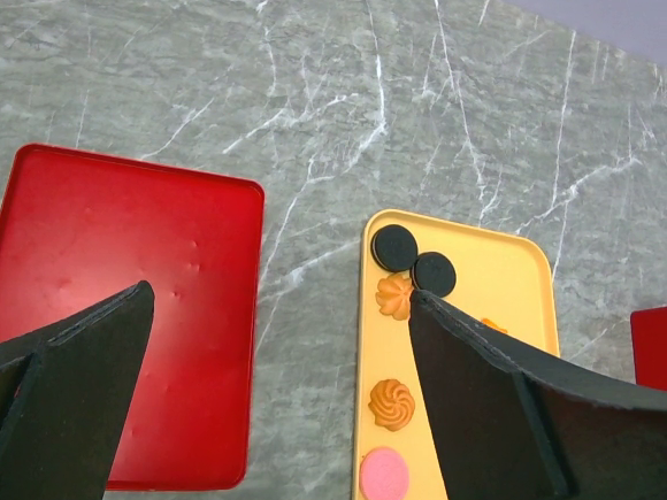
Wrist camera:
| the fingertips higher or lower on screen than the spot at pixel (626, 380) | higher |
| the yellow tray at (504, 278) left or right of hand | right |
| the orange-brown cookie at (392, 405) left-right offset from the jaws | right: 3.4 in |
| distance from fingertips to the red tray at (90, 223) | 10.4 in |
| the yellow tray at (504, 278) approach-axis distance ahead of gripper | 7.5 in |
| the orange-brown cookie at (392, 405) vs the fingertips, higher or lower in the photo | lower |
